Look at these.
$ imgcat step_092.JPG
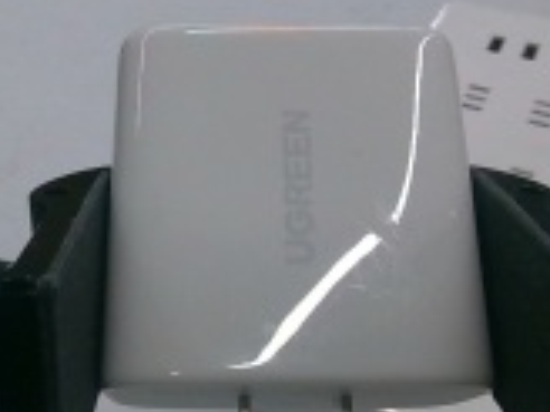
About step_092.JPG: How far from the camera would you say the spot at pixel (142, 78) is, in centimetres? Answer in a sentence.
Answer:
The picture puts the spot at pixel (142, 78) at a depth of 10.1 cm.
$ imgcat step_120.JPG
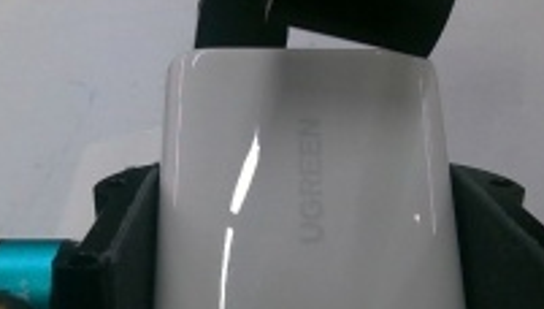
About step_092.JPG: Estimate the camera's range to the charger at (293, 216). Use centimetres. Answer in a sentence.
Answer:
Along the camera's viewing axis, the charger at (293, 216) is 9.5 cm out.
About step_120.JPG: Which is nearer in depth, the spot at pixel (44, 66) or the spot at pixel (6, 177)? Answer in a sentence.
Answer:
Looking at the spot at pixel (44, 66) and the spot at pixel (6, 177), what sits nearer the lens is the spot at pixel (6, 177).
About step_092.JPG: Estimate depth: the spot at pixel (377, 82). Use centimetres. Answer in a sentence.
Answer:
In camera coordinates, the spot at pixel (377, 82) has a depth of 10.4 cm.
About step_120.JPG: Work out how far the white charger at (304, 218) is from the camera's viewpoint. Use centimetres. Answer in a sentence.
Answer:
The z-distance from the camera to the white charger at (304, 218) is 8.3 cm.
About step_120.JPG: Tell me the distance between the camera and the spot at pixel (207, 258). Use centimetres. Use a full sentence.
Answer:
The camera's distance to the spot at pixel (207, 258) comes out to 8.1 cm.
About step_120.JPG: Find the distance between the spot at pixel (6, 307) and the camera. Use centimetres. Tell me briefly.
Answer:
The spot at pixel (6, 307) sits 6.9 cm from the camera.
